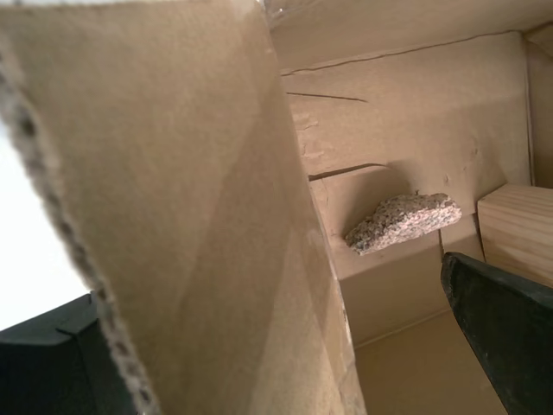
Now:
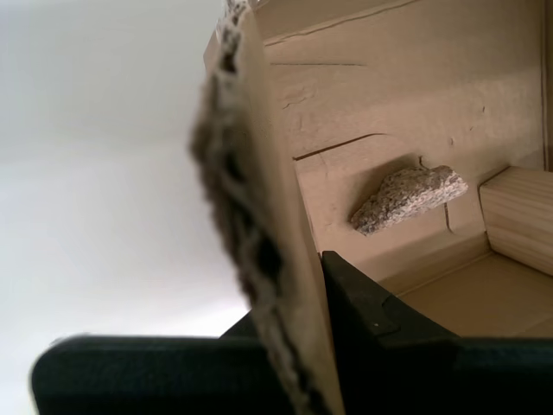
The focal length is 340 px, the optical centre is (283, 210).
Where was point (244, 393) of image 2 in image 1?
on the gripper
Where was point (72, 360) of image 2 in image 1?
on the gripper
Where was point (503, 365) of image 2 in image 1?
on the gripper
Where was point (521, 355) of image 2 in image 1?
on the gripper
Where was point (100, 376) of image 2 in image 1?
on the gripper
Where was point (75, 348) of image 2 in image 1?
on the gripper
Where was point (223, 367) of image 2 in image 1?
on the gripper
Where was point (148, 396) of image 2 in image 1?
on the gripper
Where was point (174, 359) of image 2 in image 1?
on the gripper
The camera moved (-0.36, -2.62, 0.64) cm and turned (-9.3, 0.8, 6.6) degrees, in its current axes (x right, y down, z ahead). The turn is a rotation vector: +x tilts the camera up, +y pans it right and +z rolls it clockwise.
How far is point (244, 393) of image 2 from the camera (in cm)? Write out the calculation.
Same point in image 1: it moves with the camera, so can't triangulate
Depth by eye ≈ 3.5 cm
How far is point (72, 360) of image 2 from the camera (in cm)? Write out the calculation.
Same point in image 1: it moves with the camera, so can't triangulate
Depth by eye ≈ 3.3 cm
